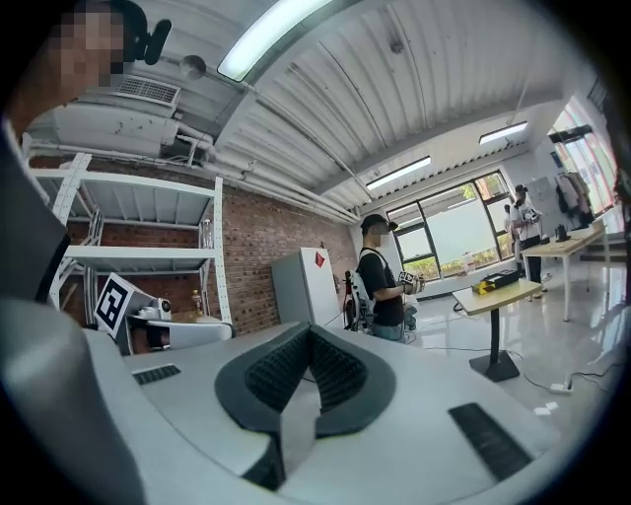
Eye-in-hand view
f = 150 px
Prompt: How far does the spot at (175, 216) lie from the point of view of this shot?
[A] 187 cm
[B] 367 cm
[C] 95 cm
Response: C

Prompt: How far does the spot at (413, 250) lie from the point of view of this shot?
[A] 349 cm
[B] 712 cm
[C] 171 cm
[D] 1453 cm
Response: A

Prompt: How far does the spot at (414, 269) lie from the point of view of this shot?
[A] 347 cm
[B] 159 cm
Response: A

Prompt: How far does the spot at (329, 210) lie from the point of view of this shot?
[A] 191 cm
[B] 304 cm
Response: B

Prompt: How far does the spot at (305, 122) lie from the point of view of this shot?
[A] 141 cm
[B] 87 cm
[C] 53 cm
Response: A

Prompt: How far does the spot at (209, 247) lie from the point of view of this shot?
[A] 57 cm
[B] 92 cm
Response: B

